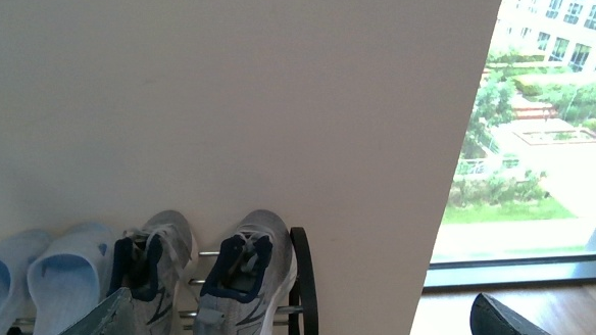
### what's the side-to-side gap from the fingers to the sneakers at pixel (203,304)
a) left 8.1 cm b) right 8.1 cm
a

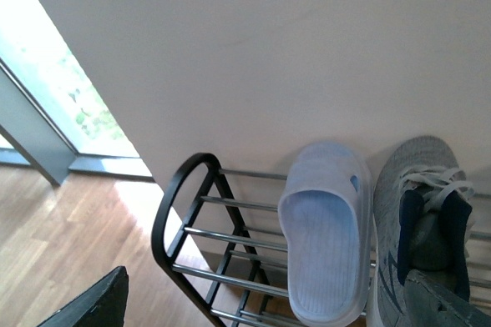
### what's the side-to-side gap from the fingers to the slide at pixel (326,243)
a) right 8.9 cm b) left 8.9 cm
a

